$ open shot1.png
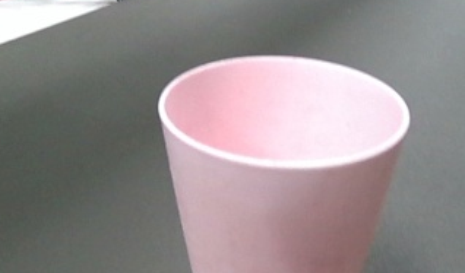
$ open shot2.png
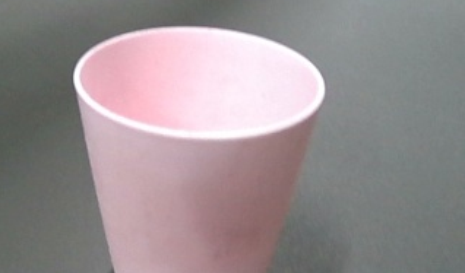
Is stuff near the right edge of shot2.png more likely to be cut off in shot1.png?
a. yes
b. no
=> a
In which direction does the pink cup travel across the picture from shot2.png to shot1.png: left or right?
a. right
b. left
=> a
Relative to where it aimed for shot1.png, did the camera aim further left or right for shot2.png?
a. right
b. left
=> a
